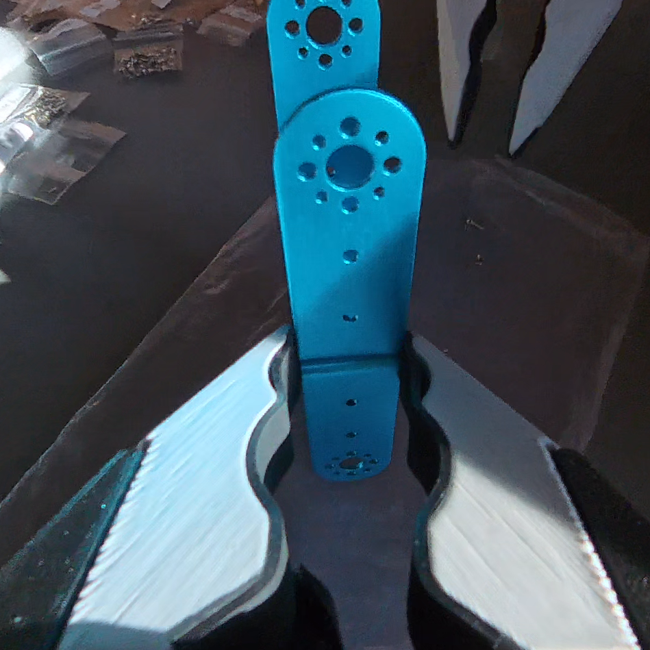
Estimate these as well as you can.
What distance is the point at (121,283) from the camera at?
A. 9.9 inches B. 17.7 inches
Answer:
A.
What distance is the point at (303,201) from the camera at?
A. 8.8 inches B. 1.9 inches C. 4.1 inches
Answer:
C.
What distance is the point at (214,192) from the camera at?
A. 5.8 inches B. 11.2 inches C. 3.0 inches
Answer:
B.
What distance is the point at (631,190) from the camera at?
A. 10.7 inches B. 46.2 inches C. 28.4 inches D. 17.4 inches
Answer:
A.
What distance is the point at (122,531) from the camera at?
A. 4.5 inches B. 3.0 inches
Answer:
B.
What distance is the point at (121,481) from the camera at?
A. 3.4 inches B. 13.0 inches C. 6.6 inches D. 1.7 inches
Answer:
A.
